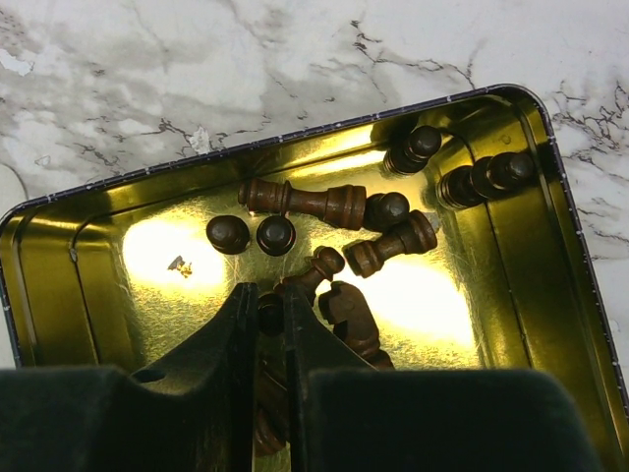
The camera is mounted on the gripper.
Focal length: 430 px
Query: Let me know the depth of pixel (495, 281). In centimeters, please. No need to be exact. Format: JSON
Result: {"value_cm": 18}
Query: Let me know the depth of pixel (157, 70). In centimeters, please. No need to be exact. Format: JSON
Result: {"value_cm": 18}
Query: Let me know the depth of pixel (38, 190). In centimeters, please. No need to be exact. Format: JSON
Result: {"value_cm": 17}
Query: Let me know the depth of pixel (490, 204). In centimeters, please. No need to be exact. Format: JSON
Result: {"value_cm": 18}
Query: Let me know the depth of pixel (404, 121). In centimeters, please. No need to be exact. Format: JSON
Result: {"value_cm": 14}
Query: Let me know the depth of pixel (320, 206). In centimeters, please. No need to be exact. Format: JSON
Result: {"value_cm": 16}
